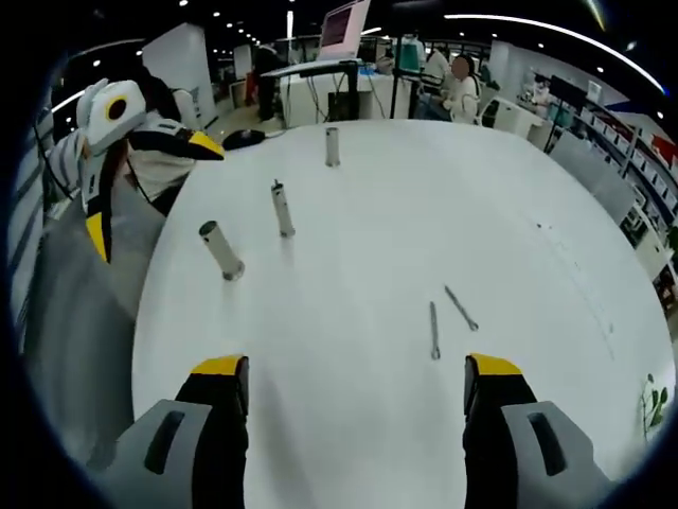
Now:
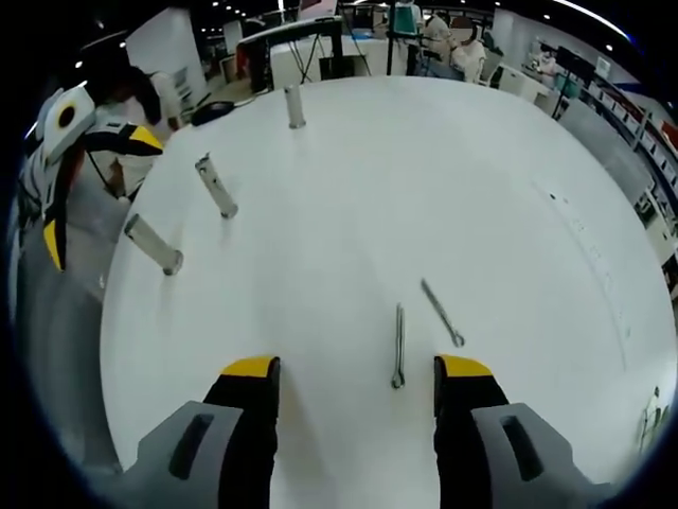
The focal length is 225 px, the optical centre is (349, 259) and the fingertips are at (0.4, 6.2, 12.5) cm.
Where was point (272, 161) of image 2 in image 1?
[317, 193]
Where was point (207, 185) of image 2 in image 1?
[276, 206]
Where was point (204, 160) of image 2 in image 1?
[280, 186]
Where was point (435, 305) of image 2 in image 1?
[456, 303]
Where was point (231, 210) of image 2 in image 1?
[290, 230]
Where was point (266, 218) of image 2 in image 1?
[321, 240]
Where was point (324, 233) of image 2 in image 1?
[371, 253]
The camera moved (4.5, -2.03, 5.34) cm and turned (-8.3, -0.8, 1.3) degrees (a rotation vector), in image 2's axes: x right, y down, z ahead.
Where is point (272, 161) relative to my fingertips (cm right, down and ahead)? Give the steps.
Same point in image 1: (317, 193)
Lens distortion: too large to triangulate
Depth by eye ≈ 22.8 cm
Right of the camera ≈ -8.8 cm
Down from the camera ≈ -11.1 cm
From the fingertips = (right, down, depth) − fingertips = (-8.8, -11.1, 22.8) − (0.4, 6.2, 12.5) = (-9.2, -17.3, 10.3) cm
Between the fingers? no
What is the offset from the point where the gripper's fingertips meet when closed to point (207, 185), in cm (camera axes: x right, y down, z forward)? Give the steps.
Same point in image 1: (276, 206)
Lens distortion: too large to triangulate
Depth by eye ≈ 15.1 cm
Right of the camera ≈ -11.8 cm
Down from the camera ≈ -6.1 cm
From the fingertips = (right, down, depth) − fingertips = (-11.8, -6.1, 15.1) − (0.4, 6.2, 12.5) = (-12.2, -12.3, 2.6) cm
Between the fingers? no
